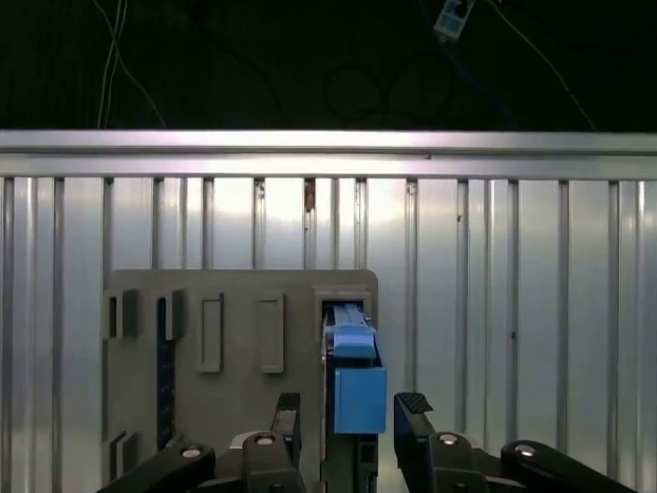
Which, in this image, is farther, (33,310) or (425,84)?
(425,84)

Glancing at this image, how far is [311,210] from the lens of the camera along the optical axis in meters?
0.336

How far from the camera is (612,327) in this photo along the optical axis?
0.333 m

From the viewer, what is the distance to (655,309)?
0.331 m

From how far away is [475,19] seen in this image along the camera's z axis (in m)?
1.160

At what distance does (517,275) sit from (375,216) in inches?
4.78

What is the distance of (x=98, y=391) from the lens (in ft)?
1.071

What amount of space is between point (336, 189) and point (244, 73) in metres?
0.963

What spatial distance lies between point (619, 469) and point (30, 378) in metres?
0.472

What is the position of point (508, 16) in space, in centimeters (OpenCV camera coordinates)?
(49.9, -63.9, 116.2)

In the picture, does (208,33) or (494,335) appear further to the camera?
(208,33)

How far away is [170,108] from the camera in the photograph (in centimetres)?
115.6

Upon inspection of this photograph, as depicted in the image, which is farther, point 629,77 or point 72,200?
point 629,77

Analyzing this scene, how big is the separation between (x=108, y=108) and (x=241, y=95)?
37.7cm

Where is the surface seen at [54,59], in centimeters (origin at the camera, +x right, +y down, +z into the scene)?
(-77.9, -53.2, 117.2)

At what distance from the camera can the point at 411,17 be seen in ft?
3.798

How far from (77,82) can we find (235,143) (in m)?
1.118

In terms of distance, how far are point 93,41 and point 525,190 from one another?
1293 millimetres

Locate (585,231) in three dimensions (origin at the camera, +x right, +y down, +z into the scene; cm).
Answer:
(20.4, -1.2, 33.2)

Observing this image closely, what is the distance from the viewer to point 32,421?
0.326 m

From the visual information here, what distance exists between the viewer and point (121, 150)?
33.0 cm
